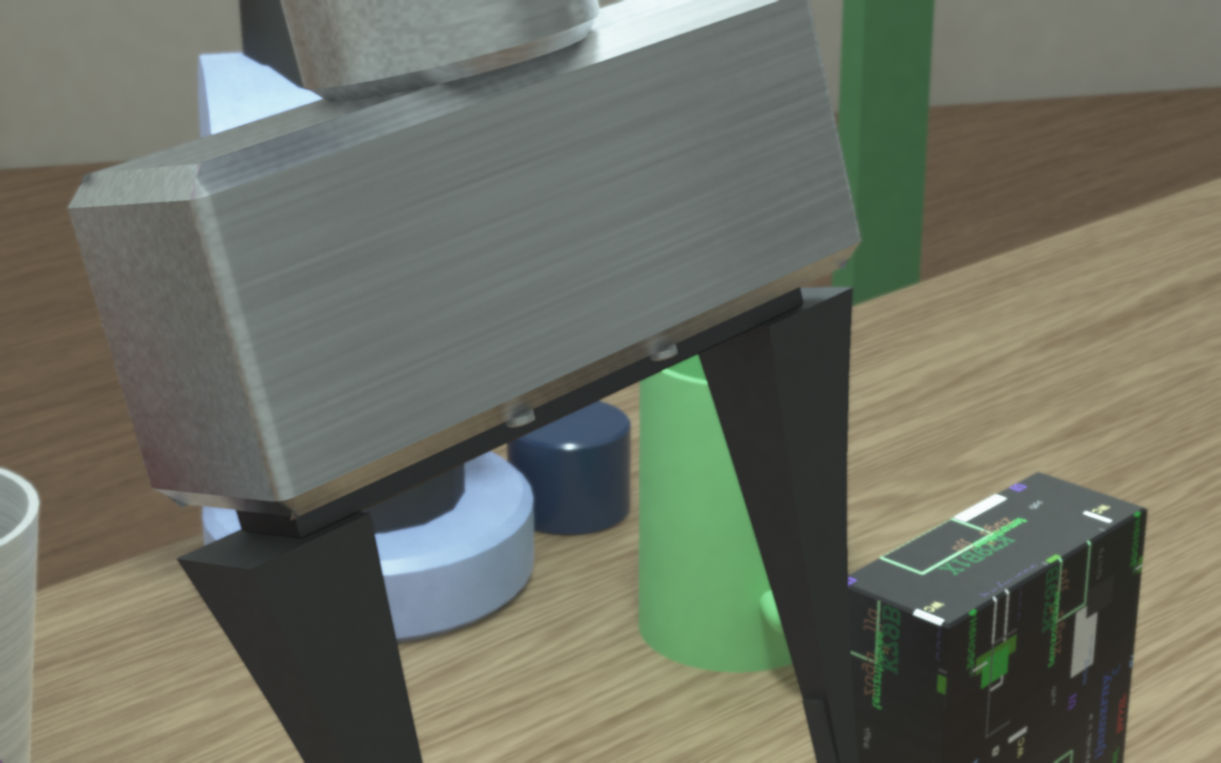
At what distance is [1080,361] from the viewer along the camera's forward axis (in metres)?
1.156

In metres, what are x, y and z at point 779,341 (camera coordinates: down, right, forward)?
(-0.007, 0.031, 0.439)

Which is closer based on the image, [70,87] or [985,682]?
[985,682]

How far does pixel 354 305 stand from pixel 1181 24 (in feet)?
13.381

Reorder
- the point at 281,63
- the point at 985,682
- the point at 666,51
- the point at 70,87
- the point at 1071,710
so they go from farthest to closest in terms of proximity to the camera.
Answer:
1. the point at 70,87
2. the point at 281,63
3. the point at 1071,710
4. the point at 985,682
5. the point at 666,51

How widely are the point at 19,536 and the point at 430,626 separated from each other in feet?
0.646

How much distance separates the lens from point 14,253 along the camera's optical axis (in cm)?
346.7

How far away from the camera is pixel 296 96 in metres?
0.842

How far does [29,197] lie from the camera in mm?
3708

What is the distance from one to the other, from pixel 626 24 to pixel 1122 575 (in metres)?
0.280

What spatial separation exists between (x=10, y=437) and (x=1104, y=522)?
239.2cm

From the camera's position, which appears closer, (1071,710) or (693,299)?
(693,299)

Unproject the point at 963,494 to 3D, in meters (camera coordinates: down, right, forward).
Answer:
(0.049, 0.152, 1.016)

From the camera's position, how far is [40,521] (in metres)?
2.638

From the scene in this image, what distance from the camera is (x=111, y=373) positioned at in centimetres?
303.9

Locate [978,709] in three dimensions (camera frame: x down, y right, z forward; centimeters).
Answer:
(8.1, 9.1, 58.6)

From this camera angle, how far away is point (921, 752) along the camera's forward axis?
1.910ft

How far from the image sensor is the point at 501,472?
95.3 centimetres

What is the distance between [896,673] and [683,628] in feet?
0.973

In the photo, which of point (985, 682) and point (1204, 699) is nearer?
point (985, 682)

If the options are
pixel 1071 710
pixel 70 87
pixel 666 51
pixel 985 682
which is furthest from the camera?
pixel 70 87

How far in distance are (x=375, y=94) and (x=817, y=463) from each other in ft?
0.395

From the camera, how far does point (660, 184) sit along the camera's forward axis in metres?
0.405
